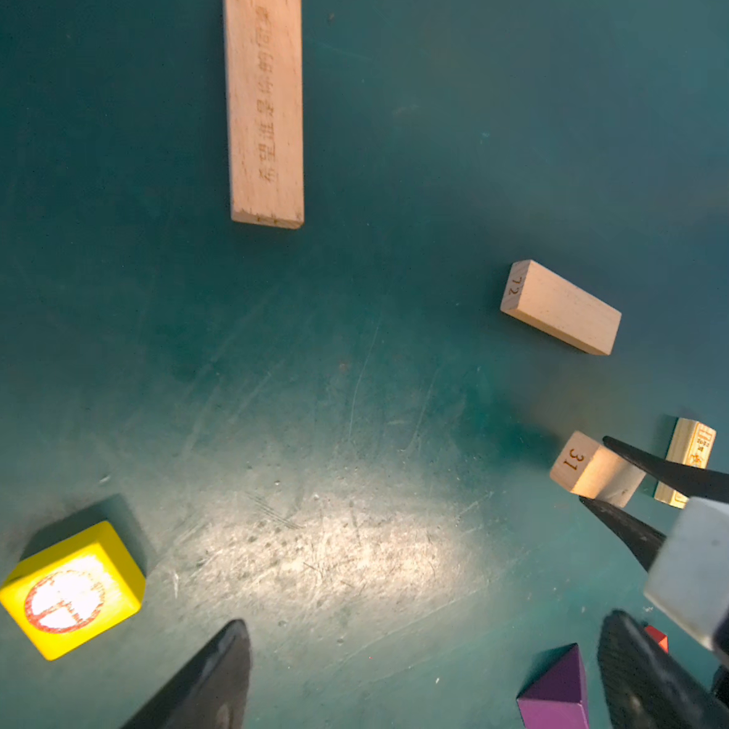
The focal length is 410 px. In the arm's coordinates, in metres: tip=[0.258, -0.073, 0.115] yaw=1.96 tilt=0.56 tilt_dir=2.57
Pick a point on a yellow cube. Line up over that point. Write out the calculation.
Yellow cube: pixel (68, 591)
Spot straight below the gripper: (309, 482)
Offset right in the image ≈ -0.084 m
Offset up in the image ≈ -0.015 m
Image right, in the arm's axes = (cos(yaw), sin(yaw)) = (cos(1.96), sin(1.96)) = (-0.379, 0.925)
Image up, in the arm's axes = (-sin(yaw), cos(yaw)) = (-0.925, -0.379)
Move = offset right * image right + offset up * image up = -0.084 * (-0.379, 0.925) + (-0.015) * (-0.925, -0.379) = (0.046, -0.072) m
Target = tip + move = (0.258, -0.073) + (0.046, -0.072) = (0.304, -0.145) m
Length of the move = sqrt(0.046^2 + (-0.072)^2) = 0.085 m
Lined up before moving (within 0.02 m)? 0.085 >= 0.02, so no
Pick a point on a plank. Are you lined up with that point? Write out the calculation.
Plank: pixel (266, 104)
Spot straight below the gripper: (309, 482)
Offset right in the image ≈ -0.013 m
Offset up in the image ≈ 0.136 m
Image right, in the arm's axes = (cos(yaw), sin(yaw)) = (cos(1.96), sin(1.96)) = (-0.379, 0.925)
Image up, in the arm's axes = (-sin(yaw), cos(yaw)) = (-0.925, -0.379)
Move = offset right * image right + offset up * image up = -0.013 * (-0.379, 0.925) + 0.136 * (-0.925, -0.379) = (-0.121, -0.064) m
Target = tip + move = (0.258, -0.073) + (-0.121, -0.064) = (0.137, -0.137) m
Length of the move = sqrt((-0.121)^2 + (-0.064)^2) = 0.137 m
Lined up (within 0.02 m)? 0.137 >= 0.02, so no
